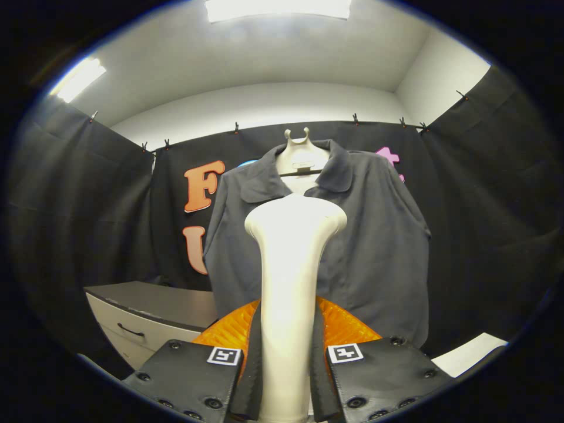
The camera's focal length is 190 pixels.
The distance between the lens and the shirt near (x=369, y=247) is 32.4 centimeters.
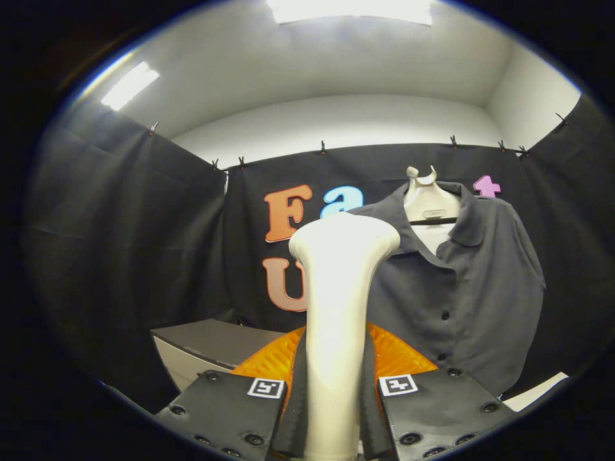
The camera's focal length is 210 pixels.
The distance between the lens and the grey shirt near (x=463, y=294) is 26.8 centimeters.
